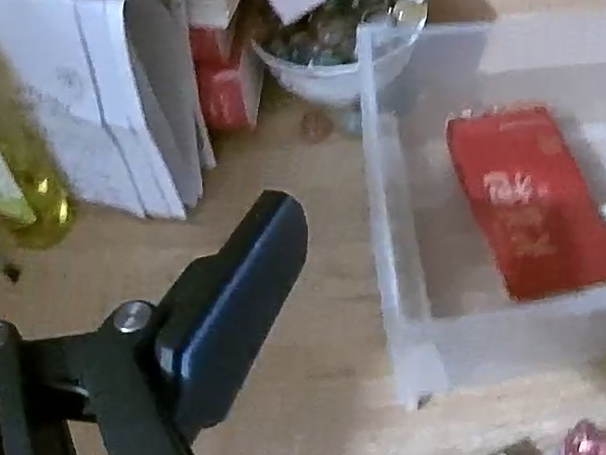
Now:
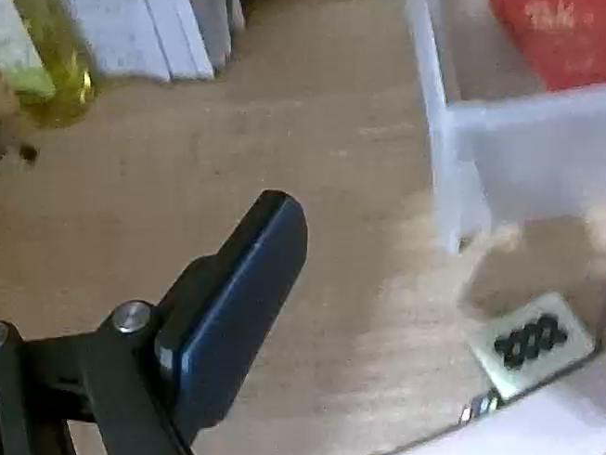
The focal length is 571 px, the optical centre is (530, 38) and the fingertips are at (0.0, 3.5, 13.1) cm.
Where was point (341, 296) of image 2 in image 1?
[311, 445]
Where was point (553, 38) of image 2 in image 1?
[508, 213]
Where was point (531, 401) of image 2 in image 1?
out of view
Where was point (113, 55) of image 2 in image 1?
[90, 187]
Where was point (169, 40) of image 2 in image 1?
[142, 183]
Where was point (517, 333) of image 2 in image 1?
out of view
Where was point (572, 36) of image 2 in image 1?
[526, 211]
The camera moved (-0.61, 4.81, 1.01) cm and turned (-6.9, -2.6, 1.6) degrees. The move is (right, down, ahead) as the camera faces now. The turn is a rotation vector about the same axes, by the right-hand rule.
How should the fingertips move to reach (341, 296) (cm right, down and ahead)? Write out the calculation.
In image 1: (311, 445)
Lens distortion: too large to triangulate
Estimated depth ≈ 18.4 cm
Right of the camera ≈ -6.9 cm
Down from the camera ≈ 9.4 cm
From the fingertips = (right, down, depth) - fingertips = (-6.9, 9.4, 18.4) - (0.0, 3.5, 13.1) = (-6.9, 5.9, 5.3) cm
Between the fingers? no
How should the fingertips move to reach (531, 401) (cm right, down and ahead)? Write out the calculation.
In image 1: out of view, so can't triangulate
Estimated depth ≈ 15.4 cm
Right of the camera ≈ 0.0 cm
Down from the camera ≈ 11.5 cm
From the fingertips = (right, down, depth) - fingertips = (0.0, 11.5, 15.4) - (0.0, 3.5, 13.1) = (0.0, 8.0, 2.3) cm
Between the fingers? no
